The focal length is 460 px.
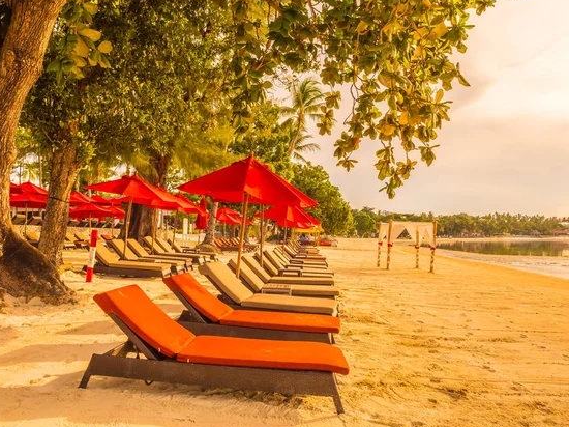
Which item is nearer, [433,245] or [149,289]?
[149,289]

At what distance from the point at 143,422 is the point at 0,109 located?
482 centimetres

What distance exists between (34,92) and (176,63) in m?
3.30

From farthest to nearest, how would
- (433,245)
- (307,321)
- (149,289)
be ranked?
1. (433,245)
2. (149,289)
3. (307,321)

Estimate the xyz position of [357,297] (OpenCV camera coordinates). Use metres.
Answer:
(1.63, 1.88, 10.37)

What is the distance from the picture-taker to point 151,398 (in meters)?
3.53

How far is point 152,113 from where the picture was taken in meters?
10.8

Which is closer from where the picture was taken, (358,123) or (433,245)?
(358,123)

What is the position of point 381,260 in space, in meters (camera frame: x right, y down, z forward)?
(5.93, 2.89, 28.52)

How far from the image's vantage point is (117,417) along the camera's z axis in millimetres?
3166

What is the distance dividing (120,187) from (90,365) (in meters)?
8.64

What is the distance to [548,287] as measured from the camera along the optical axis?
632 inches

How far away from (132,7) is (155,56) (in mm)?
1100

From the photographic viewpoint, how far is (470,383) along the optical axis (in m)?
4.47

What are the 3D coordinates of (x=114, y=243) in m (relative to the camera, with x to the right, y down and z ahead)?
(-4.66, 0.81, 12.69)

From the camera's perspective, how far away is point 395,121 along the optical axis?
3094mm

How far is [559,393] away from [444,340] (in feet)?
6.63

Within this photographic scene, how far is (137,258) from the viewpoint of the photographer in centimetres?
1262

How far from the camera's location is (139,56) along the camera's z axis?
1000cm

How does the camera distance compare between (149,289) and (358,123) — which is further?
(149,289)

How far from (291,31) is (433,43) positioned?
1085 mm

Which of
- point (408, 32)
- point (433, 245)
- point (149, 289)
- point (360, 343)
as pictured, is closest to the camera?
point (408, 32)

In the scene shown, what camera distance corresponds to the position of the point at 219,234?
58195 mm
